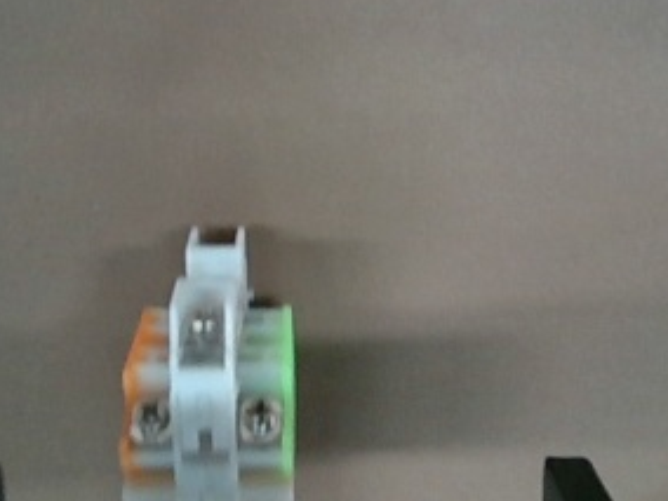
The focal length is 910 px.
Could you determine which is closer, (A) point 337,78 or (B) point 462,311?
(A) point 337,78

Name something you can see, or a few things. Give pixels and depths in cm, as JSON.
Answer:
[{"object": "red button", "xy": [208, 471], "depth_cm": 16.4}]

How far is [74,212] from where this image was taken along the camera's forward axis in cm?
17.7

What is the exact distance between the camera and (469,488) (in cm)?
20.9

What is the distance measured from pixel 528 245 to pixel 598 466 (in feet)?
0.19

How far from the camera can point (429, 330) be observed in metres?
0.19

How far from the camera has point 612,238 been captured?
7.27 inches

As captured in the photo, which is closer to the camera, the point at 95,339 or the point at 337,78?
the point at 337,78

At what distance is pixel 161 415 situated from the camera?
16.8 cm

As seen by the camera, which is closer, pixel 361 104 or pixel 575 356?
pixel 361 104

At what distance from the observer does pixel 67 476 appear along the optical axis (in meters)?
0.20

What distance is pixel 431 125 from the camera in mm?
172

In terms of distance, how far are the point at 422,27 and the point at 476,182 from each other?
3.3 centimetres

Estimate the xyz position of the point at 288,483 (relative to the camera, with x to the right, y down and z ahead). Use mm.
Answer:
(-8, 41, 167)

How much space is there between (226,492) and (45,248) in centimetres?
5.9

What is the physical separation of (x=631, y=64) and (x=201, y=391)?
0.325ft

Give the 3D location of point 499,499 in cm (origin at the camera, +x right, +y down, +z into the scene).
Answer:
(3.7, 5.5, 21.1)

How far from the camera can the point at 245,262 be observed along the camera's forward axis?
7.04 inches
